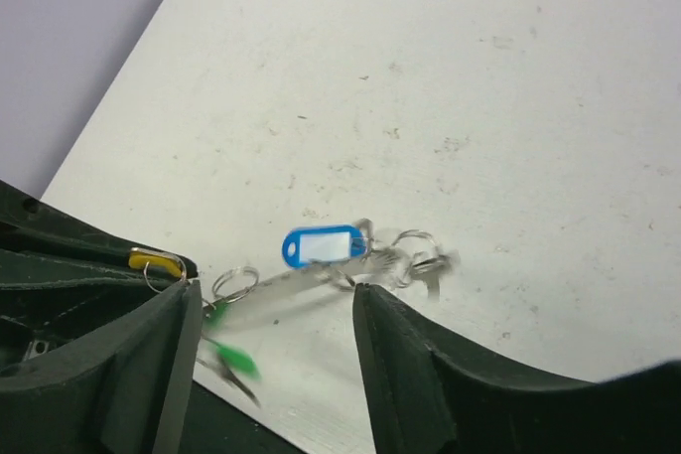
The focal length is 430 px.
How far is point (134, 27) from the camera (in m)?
0.784
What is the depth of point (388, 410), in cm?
10.2
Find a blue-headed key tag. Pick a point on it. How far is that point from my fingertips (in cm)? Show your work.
Where the fingertips would meet: pixel (275, 290), depth ≈ 14.9 cm
Blue-headed key tag: pixel (330, 243), depth ≈ 22.6 cm
Forward = object depth − fingertip depth = 22.6 − 14.9 = 7.7 cm
Right of the fingertips ≈ 2.7 cm
Down from the fingertips ≈ -1.5 cm
Straight-line distance = √(forward² + right² + down²) = √(7.7² + 2.7² + (-1.5)²) = 8.3 cm
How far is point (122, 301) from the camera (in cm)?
20.5
